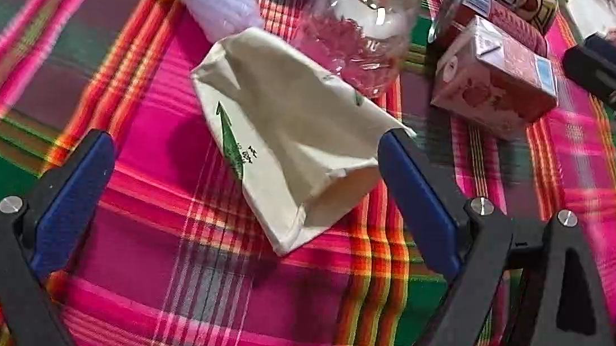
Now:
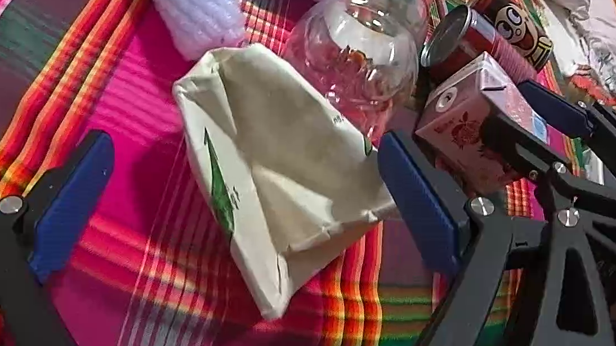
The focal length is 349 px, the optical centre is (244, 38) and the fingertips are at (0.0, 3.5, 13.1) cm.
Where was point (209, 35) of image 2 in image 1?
[232, 24]
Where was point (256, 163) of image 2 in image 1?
[272, 125]
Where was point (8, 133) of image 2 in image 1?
[72, 120]
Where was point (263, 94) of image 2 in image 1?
[265, 68]
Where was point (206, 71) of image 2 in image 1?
[214, 58]
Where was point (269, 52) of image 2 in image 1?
[265, 34]
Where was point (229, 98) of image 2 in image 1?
[238, 76]
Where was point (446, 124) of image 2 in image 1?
[455, 90]
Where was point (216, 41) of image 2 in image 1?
[238, 28]
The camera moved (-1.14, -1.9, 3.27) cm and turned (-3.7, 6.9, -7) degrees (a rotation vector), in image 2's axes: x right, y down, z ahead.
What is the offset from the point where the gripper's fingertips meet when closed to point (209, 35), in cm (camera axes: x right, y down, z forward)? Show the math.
Same point in image 1: (232, 24)
Lens distortion: small
Without the rotation = (232, 24) rotated by (3.7, -6.9, 7) degrees = (193, -3)
Shift in y = -3 - 35 = -38 px
Pixels from centre = -3 - 38 = -41 px
Depth = (focal length × move down - pixels from centre × move ahead) / shift = (349 × (-1.9) - (-41) × 3.27) / (-38) = (-663.1 - (-134.07)) / (-38) = -529.03 / (-38) = 13.9 cm
Right of the camera = (x - centre x) × depth / focal length = (209 - 244) × 13.9 / 349 = -1.4 cm
Down from the camera = (y - centre y) × depth / focal length = (35 - 38) × 13.9 / 349 = -0.1 cm
From the fingertips = (right, down, depth) - fingertips = (-1.4, -0.1, 13.9) - (0.0, 3.5, 13.1) = (-1.4, -3.6, 0.8) cm
Between the fingers? no
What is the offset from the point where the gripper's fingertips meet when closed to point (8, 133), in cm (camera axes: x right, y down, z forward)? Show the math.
Same point in image 1: (72, 120)
Lens distortion: too large to triangulate
Depth by eye ≈ 11.1 cm
Right of the camera ≈ -9.4 cm
Down from the camera ≈ 3.8 cm
From the fingertips = (right, down, depth) - fingertips = (-9.4, 3.8, 11.1) - (0.0, 3.5, 13.1) = (-9.4, 0.3, -2.0) cm
Between the fingers? no
